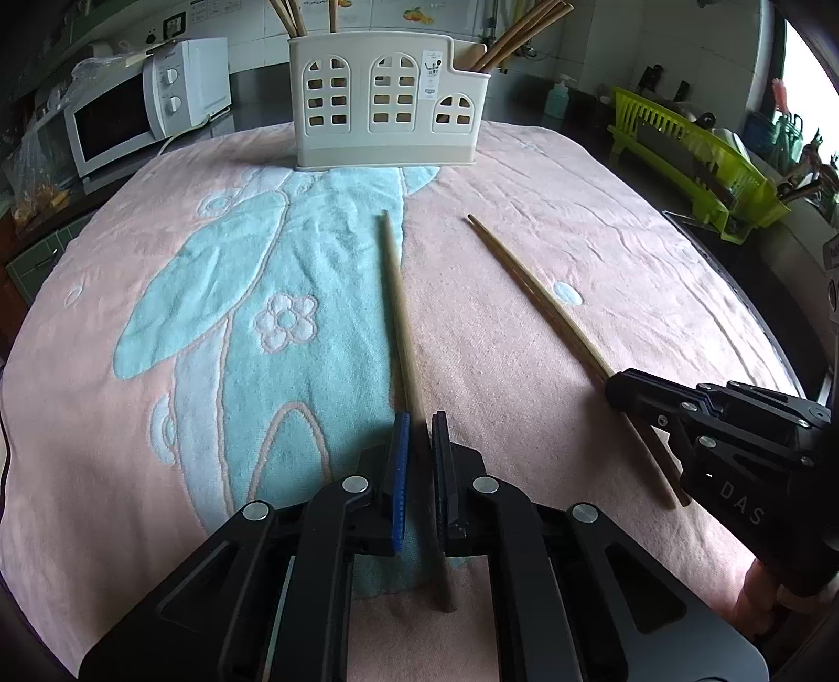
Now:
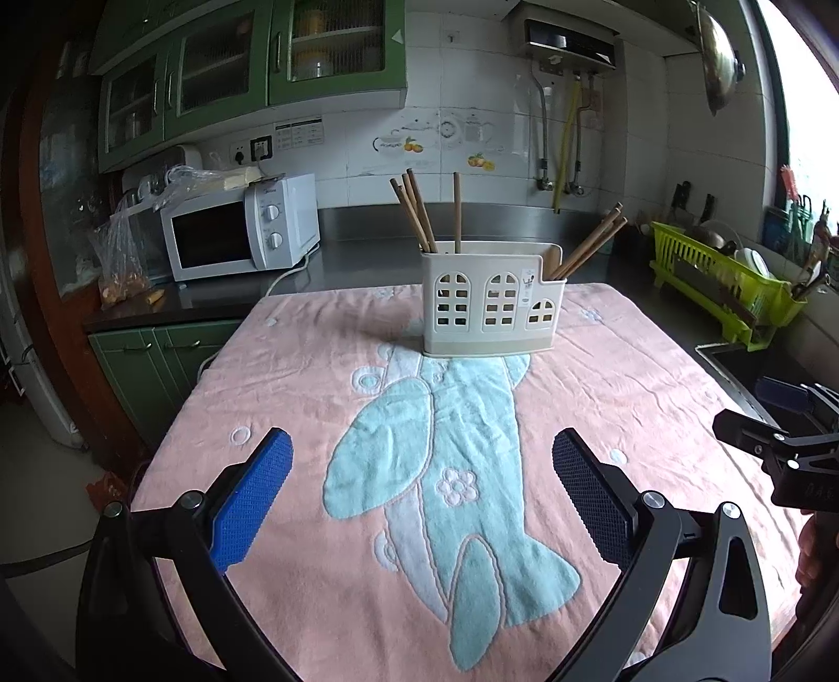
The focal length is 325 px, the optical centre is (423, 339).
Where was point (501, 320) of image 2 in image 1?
[396, 117]
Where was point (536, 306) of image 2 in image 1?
[446, 101]
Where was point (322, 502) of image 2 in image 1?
[112, 357]
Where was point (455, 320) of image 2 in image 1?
[332, 118]
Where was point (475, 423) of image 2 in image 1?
[337, 232]
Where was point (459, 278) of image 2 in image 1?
[335, 63]
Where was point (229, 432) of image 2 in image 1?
[65, 295]
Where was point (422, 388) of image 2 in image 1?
[278, 200]
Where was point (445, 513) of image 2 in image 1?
[255, 363]
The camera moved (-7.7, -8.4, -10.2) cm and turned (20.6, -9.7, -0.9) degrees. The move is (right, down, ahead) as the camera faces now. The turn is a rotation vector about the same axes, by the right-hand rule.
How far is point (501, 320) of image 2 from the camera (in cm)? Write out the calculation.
Match in image 1: (396, 117)
Lens distortion: too large to triangulate
Depth by eye ~ 41.8 cm
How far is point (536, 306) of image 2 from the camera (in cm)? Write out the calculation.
Match in image 1: (446, 101)
Lens distortion: too large to triangulate
Depth by eye ~ 41.3 cm
